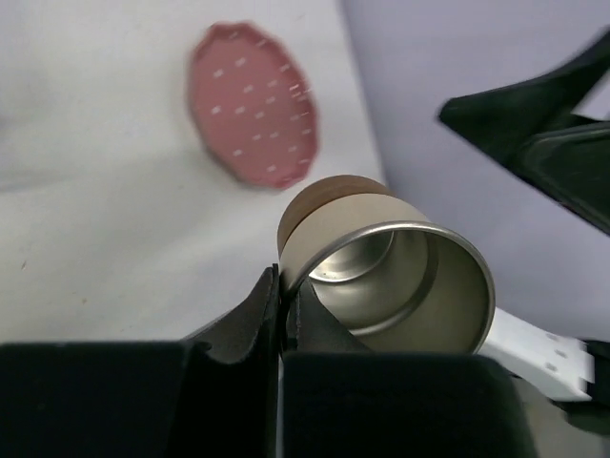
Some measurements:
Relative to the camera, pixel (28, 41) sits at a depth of 28.6 cm.
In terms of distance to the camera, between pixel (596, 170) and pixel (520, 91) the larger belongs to pixel (520, 91).
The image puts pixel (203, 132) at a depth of 39.1 cm.
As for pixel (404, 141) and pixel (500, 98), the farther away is pixel (404, 141).
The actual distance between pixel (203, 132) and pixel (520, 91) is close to 29.3 cm.
